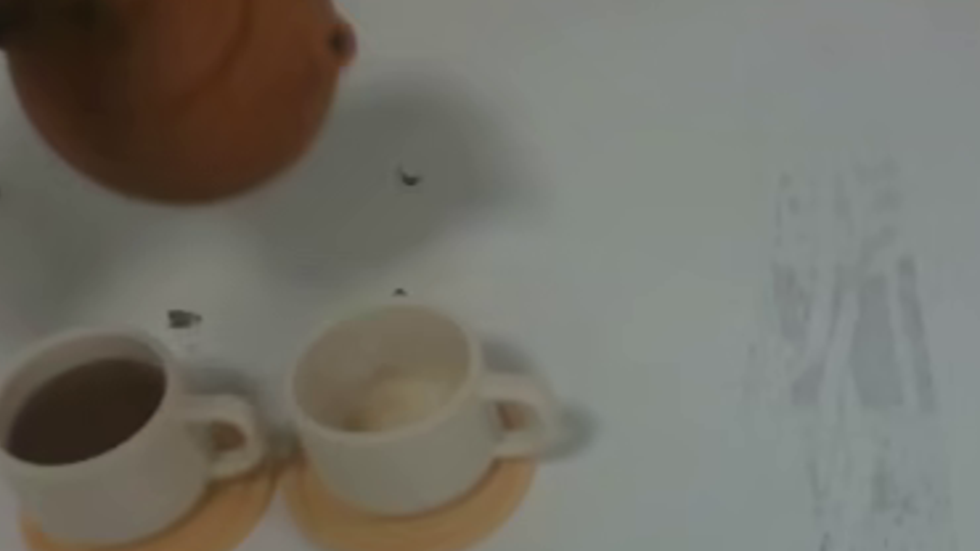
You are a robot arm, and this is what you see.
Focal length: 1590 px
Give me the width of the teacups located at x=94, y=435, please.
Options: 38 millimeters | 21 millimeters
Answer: 38 millimeters
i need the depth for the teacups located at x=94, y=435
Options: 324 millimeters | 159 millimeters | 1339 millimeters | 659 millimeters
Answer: 324 millimeters
